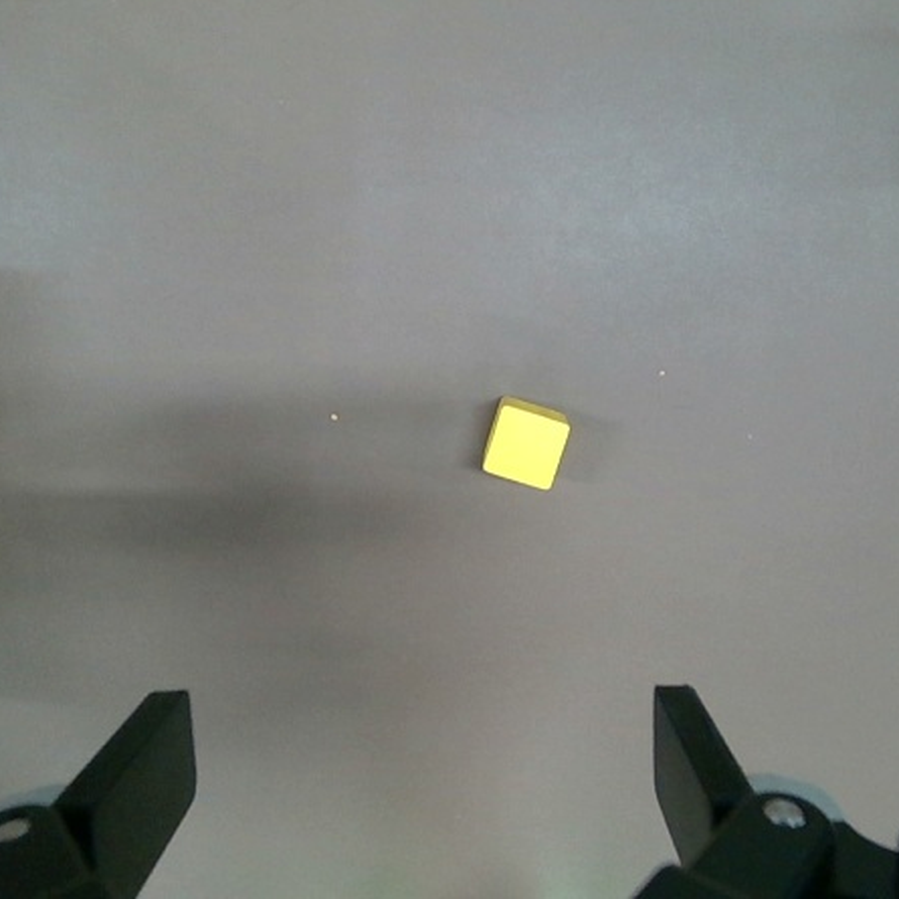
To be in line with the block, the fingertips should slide 53 millimetres to the right.
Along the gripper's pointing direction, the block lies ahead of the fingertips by 388 millimetres.
